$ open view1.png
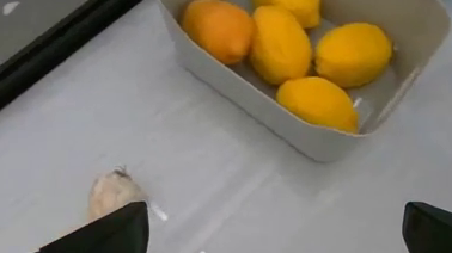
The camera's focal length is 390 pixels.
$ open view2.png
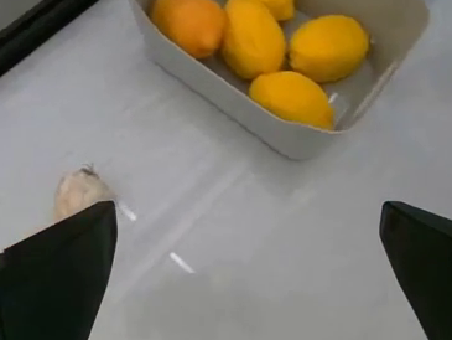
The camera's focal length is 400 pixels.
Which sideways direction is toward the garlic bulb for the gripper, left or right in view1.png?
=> Left
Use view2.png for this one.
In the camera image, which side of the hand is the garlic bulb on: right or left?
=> Left
